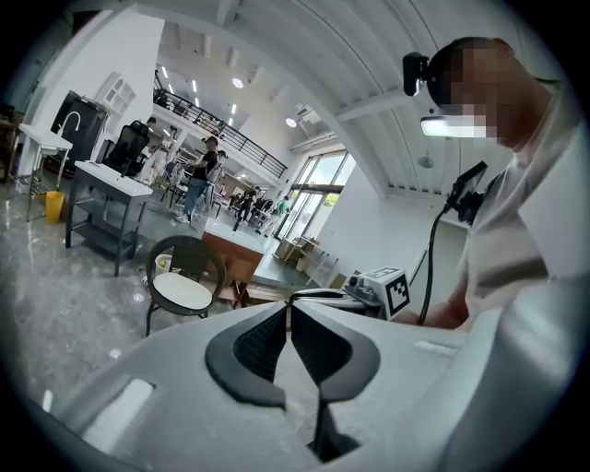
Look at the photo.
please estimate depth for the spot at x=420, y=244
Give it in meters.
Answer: 1.973 meters or so.
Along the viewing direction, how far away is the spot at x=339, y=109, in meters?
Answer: Maybe 1.512 meters.
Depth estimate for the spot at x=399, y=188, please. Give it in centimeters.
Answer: Roughly 251.3 centimeters from the viewpoint.
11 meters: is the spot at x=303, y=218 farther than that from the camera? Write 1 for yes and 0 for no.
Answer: 0
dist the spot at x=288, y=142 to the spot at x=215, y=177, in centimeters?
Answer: Looks like 668.1 centimeters.
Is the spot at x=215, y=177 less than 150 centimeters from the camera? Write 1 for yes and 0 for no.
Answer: 0
